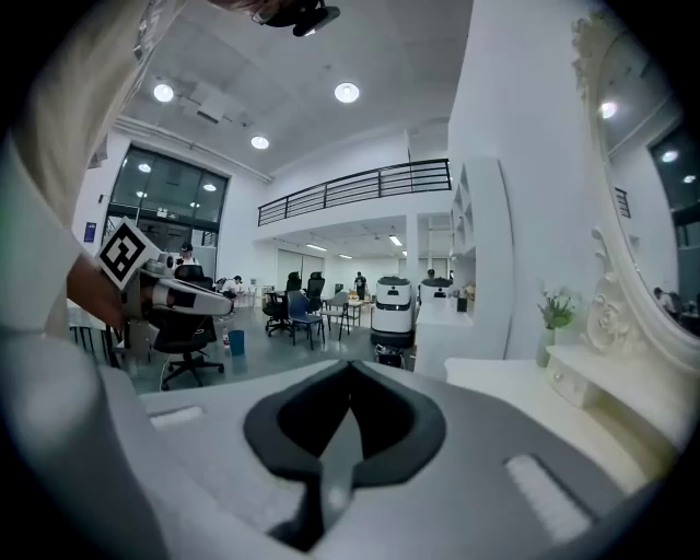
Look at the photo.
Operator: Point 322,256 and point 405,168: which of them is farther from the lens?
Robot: point 322,256
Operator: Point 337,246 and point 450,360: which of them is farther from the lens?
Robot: point 337,246
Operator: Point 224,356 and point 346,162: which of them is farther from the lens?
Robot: point 346,162
